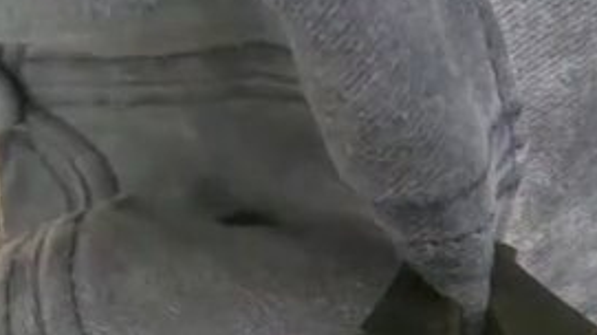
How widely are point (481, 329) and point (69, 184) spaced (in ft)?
0.246

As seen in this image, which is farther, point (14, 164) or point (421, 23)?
point (14, 164)

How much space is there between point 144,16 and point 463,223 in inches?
2.04

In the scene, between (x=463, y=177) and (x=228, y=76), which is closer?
(x=463, y=177)

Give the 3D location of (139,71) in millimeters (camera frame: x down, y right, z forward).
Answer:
(-15, -24, 112)

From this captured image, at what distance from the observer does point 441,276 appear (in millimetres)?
87

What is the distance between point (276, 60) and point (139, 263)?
1.48 inches

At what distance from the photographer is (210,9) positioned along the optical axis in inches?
3.86

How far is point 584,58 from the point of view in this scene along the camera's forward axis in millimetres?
102

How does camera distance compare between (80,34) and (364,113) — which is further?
(80,34)

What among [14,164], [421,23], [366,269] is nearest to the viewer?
[421,23]

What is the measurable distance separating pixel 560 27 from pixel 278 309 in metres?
0.058

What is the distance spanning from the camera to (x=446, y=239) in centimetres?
9.0

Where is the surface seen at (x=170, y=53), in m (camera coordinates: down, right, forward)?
(-0.017, -0.019, 0.109)

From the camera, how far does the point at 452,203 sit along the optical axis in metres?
0.087

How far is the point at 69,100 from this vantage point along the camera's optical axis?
0.387 ft

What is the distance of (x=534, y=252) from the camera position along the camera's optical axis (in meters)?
0.116

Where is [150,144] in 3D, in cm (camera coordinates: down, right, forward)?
(-0.4, -2.3, 11.6)

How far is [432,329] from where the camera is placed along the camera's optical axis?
2.95 inches

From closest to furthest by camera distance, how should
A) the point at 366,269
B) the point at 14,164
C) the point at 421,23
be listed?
the point at 421,23 < the point at 366,269 < the point at 14,164

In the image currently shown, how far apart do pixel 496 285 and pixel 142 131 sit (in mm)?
60

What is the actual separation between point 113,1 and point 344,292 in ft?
0.167

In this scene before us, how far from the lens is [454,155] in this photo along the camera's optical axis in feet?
0.280
